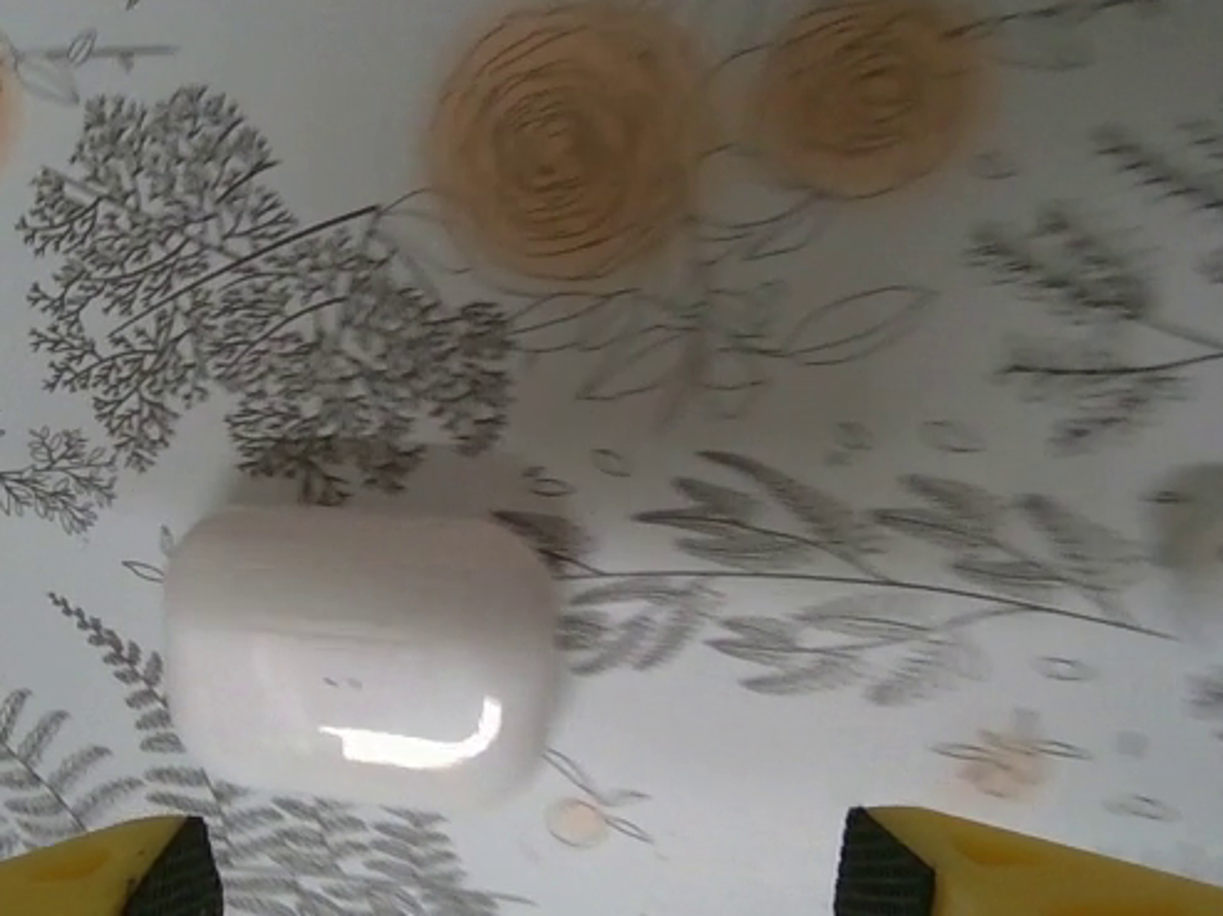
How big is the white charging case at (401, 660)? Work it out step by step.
Actual size ≈ 5.7 cm
Endpoints: (166, 642), (557, 672)
Size in pixels = √((557 − 166)² + (672 − 642)²) = 392 px
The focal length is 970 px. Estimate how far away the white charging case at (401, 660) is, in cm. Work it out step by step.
Depth = focal length × actual size / size in pixels = 970 × 5.7 / 392 = 14.1 cm
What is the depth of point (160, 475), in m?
0.160
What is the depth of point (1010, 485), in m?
0.135
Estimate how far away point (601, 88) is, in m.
0.138
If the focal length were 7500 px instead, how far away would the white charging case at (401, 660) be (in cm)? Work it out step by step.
Depth = focal length × actual size / size in pixels = 7500 × 5.7 / 392 = 109.1 cm
